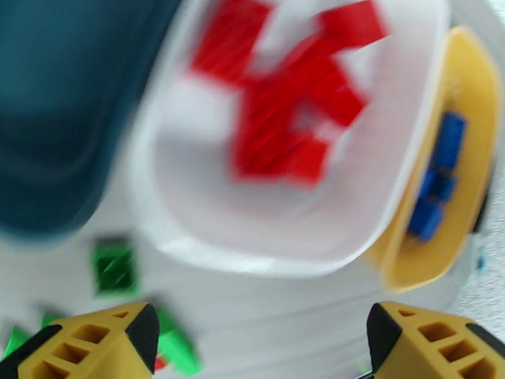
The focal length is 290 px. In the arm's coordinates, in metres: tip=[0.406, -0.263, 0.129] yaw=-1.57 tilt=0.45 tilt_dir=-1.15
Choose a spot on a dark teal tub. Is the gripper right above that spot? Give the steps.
Dark teal tub: at (32, 107)
Going straight down, the gripper lands at: (214, 259)
Error right in the picture ≈ -0.097 m
Error up in the picture ≈ 0.080 m
Picture right, in the arm's axes = (cos(yaw), sin(yaw)) = (cos(-1.57), sin(-1.57)) = (0.001, -1.000)
Picture up, in the arm's axes = (-sin(yaw), cos(yaw)) = (1.000, 0.001)
Move = error right * picture right + error up * picture up = -0.097 * (0.001, -1.000) + 0.080 * (1.000, 0.001) = (0.080, 0.097) m
Target = tip + move = (0.406, -0.263) + (0.080, 0.097) = (0.486, -0.166) m
Distance to move = sqrt(0.080^2 + 0.097^2) = 0.126 m
Lined up (within 0.02 m)? 0.126 >= 0.02, so no
